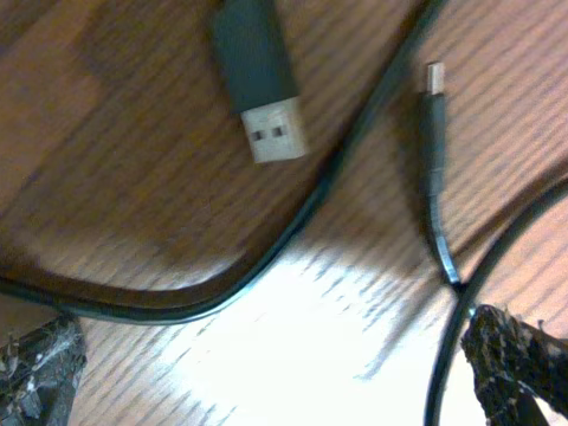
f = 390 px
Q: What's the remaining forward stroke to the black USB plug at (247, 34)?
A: 0.7 in
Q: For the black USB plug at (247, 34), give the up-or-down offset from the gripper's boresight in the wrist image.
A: 2.8 in up
